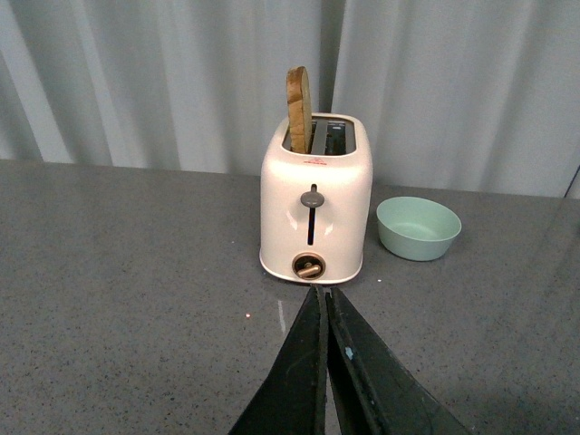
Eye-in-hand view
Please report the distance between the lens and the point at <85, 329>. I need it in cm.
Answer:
39.2 cm
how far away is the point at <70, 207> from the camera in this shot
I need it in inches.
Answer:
24.3 in
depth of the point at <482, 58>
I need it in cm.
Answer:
58.5 cm
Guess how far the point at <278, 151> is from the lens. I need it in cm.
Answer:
40.7 cm
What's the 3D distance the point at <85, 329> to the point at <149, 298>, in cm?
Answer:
7.3 cm
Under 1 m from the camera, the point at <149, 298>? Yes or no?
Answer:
yes
